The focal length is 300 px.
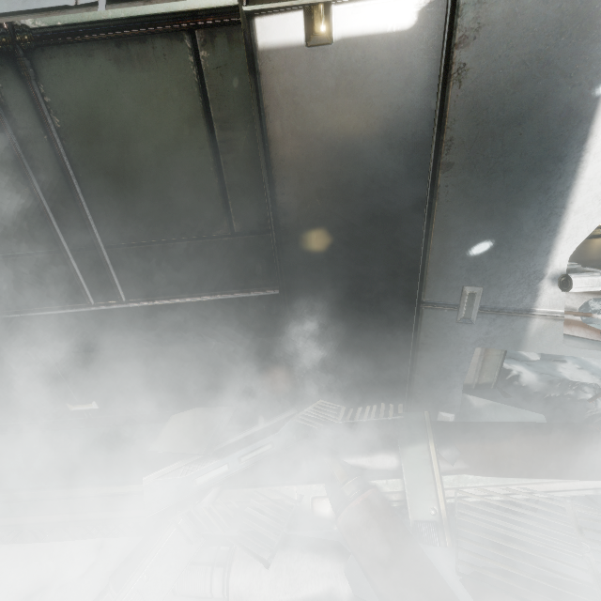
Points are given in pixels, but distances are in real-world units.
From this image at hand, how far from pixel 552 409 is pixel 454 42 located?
2.58 meters

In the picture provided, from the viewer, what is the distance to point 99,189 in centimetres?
173

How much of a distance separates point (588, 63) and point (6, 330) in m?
3.64

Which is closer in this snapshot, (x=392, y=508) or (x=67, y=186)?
(x=67, y=186)

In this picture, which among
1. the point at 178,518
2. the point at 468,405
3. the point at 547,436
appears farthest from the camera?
the point at 468,405

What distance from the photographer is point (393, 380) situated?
271cm

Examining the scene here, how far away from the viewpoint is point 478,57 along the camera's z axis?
1317mm

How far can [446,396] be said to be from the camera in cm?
225

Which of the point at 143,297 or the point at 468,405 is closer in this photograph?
the point at 143,297

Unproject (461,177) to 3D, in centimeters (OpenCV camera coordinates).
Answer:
(83, -64, 155)

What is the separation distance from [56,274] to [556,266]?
118 inches

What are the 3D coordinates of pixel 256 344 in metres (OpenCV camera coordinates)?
(-0.33, 0.33, 2.28)

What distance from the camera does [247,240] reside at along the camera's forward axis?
1888 mm

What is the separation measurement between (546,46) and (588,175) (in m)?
0.58

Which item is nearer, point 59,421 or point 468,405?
point 468,405

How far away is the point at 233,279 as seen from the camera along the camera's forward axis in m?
2.01

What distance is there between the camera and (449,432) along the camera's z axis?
6.99 ft

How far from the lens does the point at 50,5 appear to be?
1.67 metres

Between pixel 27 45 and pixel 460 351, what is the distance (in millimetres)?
2897

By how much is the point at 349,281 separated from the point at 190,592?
2168mm

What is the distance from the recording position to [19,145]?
1616 millimetres

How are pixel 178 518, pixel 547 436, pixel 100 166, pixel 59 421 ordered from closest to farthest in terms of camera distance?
pixel 100 166, pixel 178 518, pixel 547 436, pixel 59 421

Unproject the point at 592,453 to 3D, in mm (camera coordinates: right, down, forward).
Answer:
(1889, 989, 1947)
